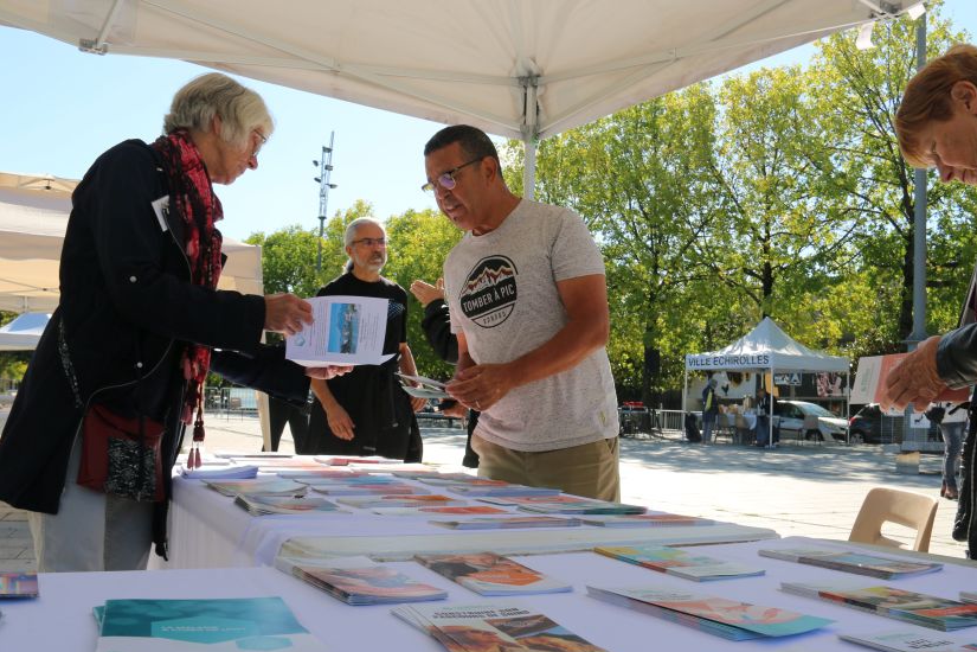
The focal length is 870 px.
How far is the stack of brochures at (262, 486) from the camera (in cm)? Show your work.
Edges: (206, 487), (305, 484)
Physical size ~ 24.2 cm
Size in the image = sqrt((305 - 206)**2 + (487 - 484)**2) = 99 px
Distance from the camera = focal length * physical size / size in the image = 870 * 24.2 / 99 = 212.7 cm
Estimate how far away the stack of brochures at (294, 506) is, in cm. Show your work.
Edges: (237, 505), (338, 506)
Physical size ~ 21.2 cm
Size in the image = sqrt((338 - 237)**2 + (506 - 505)**2) = 101 px
Distance from the camera = focal length * physical size / size in the image = 870 * 21.2 / 101 = 182.6 cm
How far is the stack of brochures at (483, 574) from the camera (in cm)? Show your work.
Edges: (414, 558), (571, 588)
Physical size ~ 22.4 cm
Size in the image = sqrt((571 - 414)**2 + (588 - 558)**2) = 160 px
Distance from the camera = focal length * physical size / size in the image = 870 * 22.4 / 160 = 121.8 cm
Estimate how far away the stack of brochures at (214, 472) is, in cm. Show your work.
Edges: (180, 473), (257, 472)
Physical size ~ 22.1 cm
Size in the image = sqrt((257 - 180)**2 + (473 - 472)**2) = 77 px
Distance from the camera = focal length * physical size / size in the image = 870 * 22.1 / 77 = 249.7 cm
